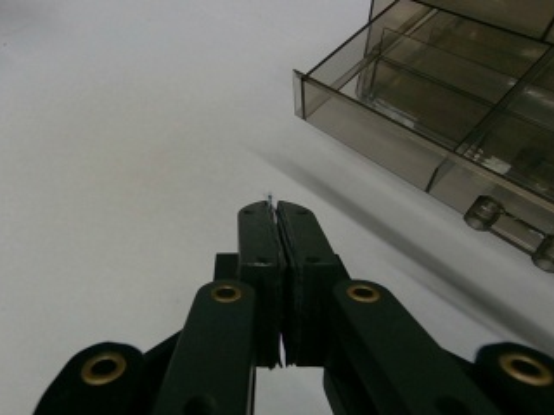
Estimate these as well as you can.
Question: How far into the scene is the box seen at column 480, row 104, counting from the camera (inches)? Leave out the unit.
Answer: 8.0

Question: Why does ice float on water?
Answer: Ice is less dense than liquid water.

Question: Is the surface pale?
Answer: Yes, it's whitish grey.

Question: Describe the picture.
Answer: A black gripper with its jaws together points over a pale surface, with a smoky see-through compartment box at the upper right.

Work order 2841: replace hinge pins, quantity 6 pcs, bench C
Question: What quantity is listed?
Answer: 6 pcs

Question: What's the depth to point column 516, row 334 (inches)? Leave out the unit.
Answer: 6.8

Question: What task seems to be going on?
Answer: Possibly sorting tiny items with a compartment box

